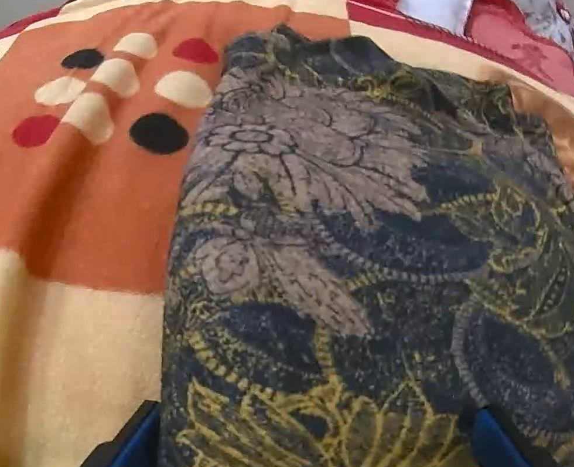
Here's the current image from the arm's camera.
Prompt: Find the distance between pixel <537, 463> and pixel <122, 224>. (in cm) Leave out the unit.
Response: 16.5

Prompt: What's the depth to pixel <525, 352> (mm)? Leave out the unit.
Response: 99

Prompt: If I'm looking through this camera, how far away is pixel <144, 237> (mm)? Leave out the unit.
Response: 139

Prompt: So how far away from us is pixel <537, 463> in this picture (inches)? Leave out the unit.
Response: 2.2

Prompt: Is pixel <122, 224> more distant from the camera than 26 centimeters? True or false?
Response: false

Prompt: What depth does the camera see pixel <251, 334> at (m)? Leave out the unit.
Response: 0.089

